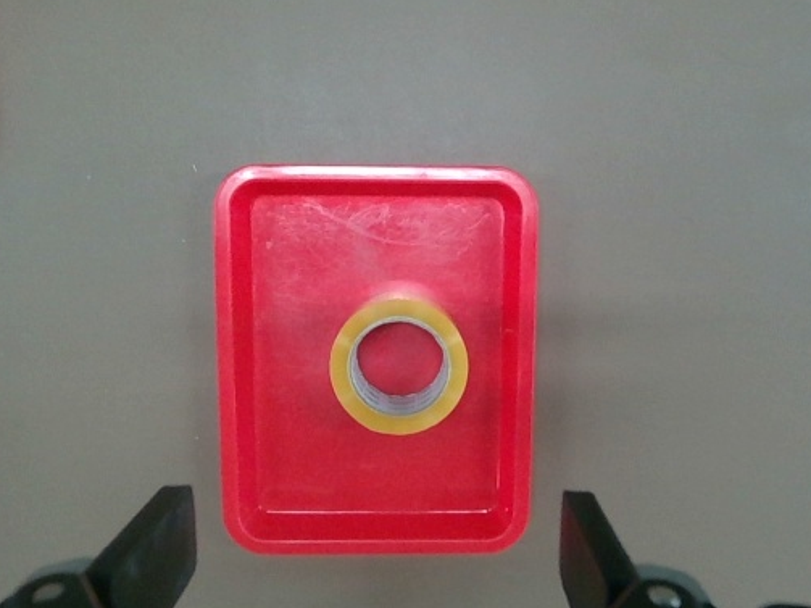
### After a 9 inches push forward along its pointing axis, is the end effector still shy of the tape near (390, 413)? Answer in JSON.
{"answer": true}

